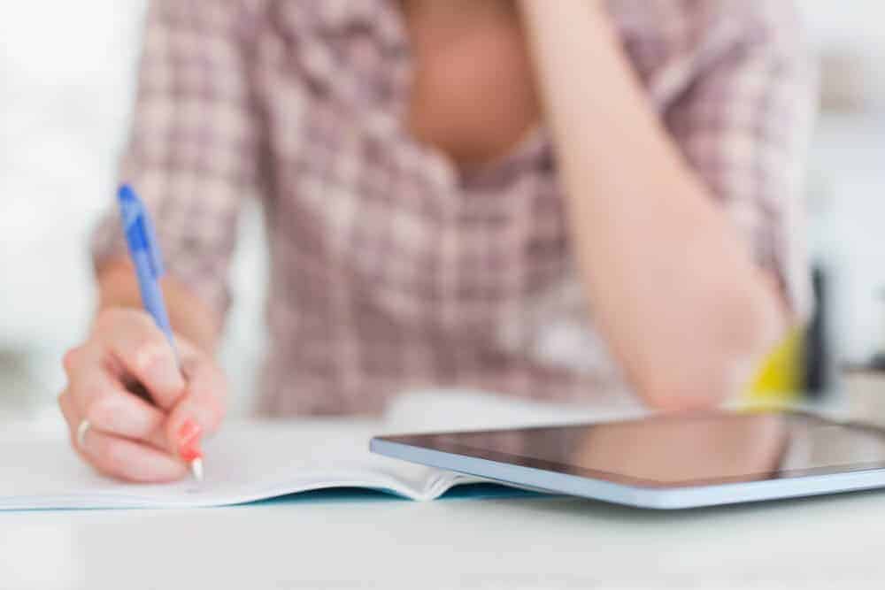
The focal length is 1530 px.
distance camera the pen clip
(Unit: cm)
approximately 66.6 cm
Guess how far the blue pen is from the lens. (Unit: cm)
approximately 66.2 cm
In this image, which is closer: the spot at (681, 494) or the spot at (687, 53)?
the spot at (681, 494)
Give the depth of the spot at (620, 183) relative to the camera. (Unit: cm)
approximately 90.0 cm
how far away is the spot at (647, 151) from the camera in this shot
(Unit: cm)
approximately 90.3 cm
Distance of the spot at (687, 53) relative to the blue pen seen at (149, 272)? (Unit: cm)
approximately 45.9 cm
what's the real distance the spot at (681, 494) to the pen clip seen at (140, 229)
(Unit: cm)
approximately 28.2 cm
